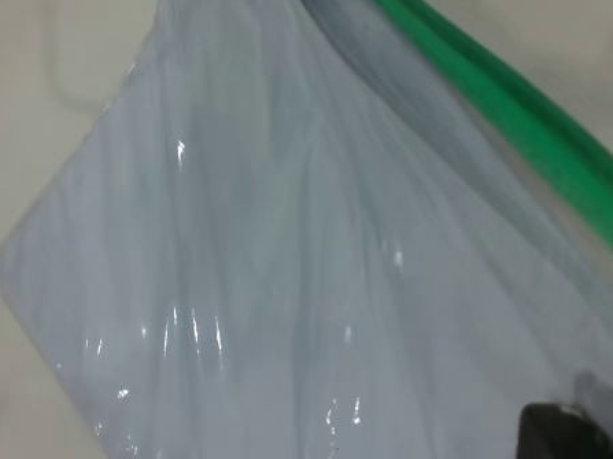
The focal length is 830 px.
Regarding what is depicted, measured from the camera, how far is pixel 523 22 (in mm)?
326

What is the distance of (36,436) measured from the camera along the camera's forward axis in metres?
0.35

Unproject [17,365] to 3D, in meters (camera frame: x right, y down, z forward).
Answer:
(-0.128, 0.060, 0.365)

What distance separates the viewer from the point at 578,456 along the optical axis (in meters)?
0.11

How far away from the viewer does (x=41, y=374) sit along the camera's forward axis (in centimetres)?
35.8

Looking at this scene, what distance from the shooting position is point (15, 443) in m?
0.35

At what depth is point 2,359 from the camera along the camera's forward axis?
369mm

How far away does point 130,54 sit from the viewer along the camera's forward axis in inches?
15.74

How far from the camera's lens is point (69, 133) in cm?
39.8

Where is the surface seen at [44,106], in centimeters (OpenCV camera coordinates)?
(-13.0, -6.2, 41.1)

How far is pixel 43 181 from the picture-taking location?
15.45 inches
